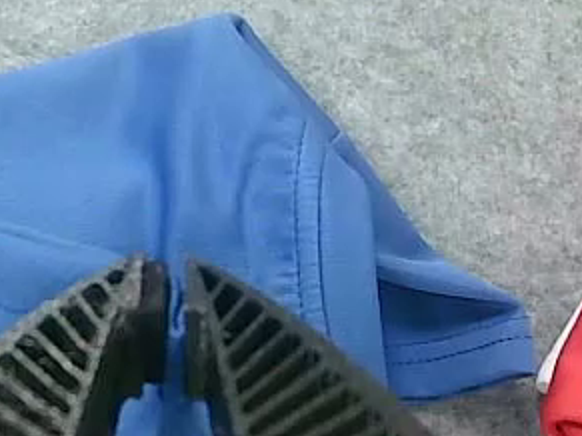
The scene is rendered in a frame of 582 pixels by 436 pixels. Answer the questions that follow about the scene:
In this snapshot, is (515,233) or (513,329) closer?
(513,329)

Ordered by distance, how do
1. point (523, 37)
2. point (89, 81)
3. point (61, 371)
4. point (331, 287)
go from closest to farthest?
point (61, 371) < point (331, 287) < point (89, 81) < point (523, 37)

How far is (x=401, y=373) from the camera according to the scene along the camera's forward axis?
0.292 metres

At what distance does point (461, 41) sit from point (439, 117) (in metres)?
0.031

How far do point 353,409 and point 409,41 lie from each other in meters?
0.241

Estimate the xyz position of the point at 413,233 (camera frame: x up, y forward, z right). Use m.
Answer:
(-0.005, 0.304, 0.040)

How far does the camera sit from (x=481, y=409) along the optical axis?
299mm

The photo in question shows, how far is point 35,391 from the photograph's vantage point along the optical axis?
0.360 ft

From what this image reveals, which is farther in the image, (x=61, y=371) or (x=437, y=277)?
(x=437, y=277)

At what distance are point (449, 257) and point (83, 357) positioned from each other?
0.209 m

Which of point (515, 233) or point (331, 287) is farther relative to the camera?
point (515, 233)

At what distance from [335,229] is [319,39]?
8.9cm

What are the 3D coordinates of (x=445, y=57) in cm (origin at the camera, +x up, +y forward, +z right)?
(5.8, 32.8, 5.5)

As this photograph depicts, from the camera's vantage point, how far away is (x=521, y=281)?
312mm

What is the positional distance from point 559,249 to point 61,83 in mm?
176

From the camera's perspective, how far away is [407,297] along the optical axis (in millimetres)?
291

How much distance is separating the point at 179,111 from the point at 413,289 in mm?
92

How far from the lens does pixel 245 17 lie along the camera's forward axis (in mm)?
319

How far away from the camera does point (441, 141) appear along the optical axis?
32.0cm

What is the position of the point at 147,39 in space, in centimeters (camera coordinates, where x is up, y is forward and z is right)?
(5.9, 29.6, -4.8)

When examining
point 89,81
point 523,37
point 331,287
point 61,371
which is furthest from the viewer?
point 523,37

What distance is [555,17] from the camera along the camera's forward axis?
0.338 meters

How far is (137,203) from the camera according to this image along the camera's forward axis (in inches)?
11.02
